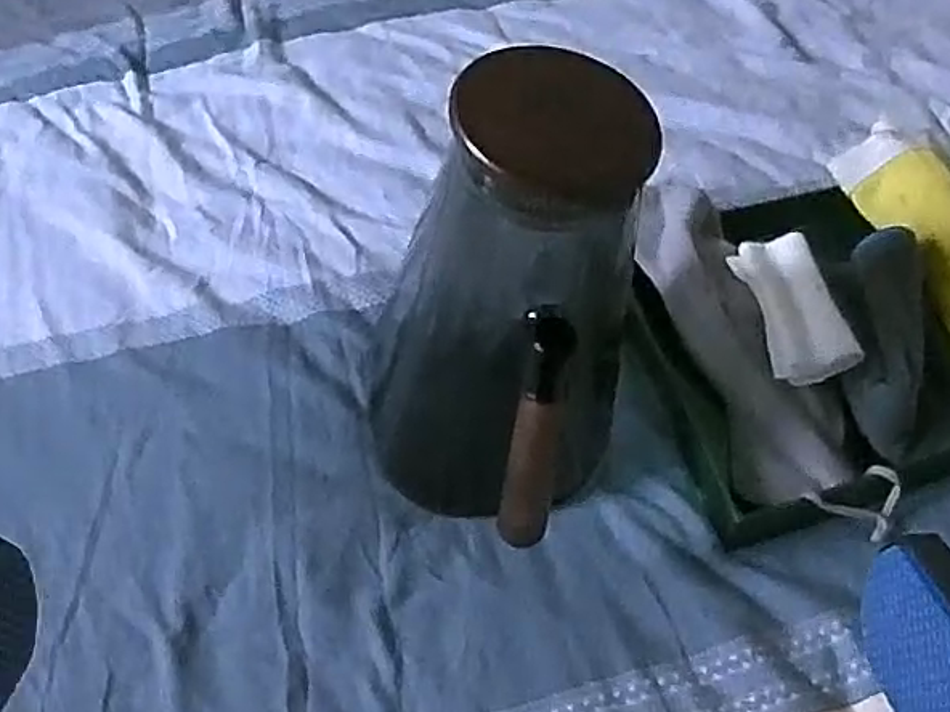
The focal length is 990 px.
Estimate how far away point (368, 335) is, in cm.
61.4
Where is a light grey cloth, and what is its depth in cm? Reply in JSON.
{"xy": [698, 268], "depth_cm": 56.9}
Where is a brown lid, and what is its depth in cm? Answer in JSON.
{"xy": [554, 124], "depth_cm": 39.0}
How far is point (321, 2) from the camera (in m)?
0.92
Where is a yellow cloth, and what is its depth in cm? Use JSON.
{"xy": [937, 247], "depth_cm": 55.6}
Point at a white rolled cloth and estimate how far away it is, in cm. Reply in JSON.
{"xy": [798, 308], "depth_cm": 54.2}
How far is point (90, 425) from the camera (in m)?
0.57
